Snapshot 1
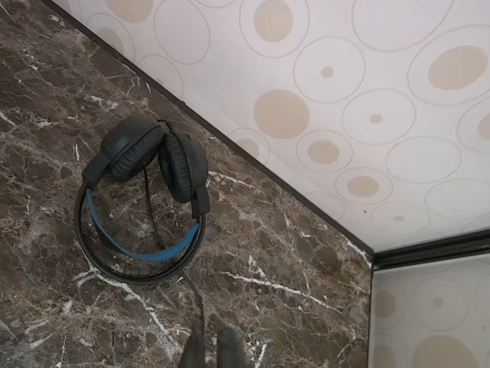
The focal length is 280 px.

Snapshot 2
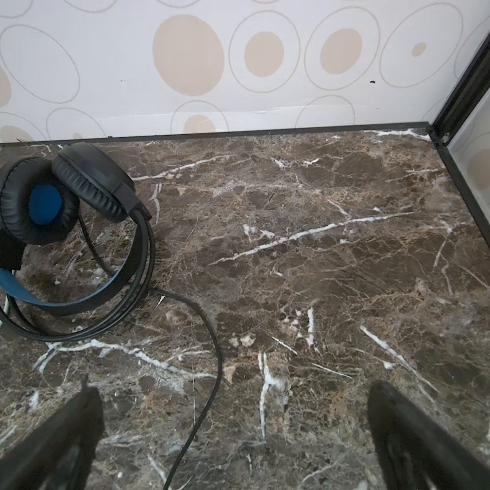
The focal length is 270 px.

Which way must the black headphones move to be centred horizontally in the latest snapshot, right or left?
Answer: right
